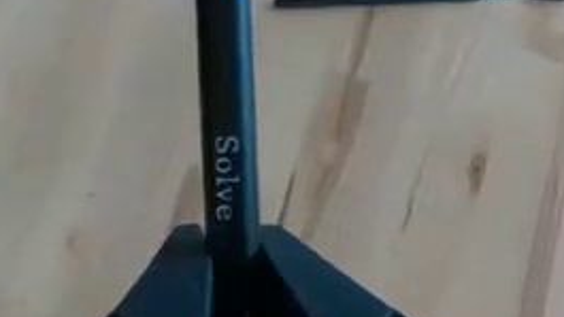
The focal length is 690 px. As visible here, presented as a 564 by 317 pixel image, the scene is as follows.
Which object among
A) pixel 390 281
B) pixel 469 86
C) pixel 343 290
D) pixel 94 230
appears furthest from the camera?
pixel 469 86

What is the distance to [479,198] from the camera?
1.093 ft

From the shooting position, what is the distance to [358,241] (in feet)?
1.015

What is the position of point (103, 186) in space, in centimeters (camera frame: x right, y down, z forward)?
(-7.3, 1.1, 27.4)

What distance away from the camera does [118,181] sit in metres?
0.277

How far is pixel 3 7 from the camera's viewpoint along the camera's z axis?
0.888 ft

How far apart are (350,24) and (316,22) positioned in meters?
0.017

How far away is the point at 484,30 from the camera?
1.143 ft

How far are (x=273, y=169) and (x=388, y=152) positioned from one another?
0.181 feet

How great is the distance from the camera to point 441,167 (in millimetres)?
329

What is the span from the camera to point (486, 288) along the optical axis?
0.327m

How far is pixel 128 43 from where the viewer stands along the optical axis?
0.287 meters

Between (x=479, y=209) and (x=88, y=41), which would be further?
(x=479, y=209)

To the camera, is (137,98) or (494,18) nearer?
(137,98)

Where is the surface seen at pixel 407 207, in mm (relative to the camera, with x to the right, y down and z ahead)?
(54, 21, 320)

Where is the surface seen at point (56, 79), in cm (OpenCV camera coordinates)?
(-9.3, -3.2, 27.4)

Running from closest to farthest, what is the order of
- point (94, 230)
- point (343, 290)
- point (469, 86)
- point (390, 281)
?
point (343, 290) < point (94, 230) < point (390, 281) < point (469, 86)

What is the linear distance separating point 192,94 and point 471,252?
0.144 m

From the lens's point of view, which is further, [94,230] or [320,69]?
[320,69]

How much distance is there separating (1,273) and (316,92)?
15.4 centimetres

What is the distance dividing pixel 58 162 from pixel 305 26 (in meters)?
0.126

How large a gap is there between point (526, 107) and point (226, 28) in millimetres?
280

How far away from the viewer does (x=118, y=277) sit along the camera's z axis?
10.67 inches
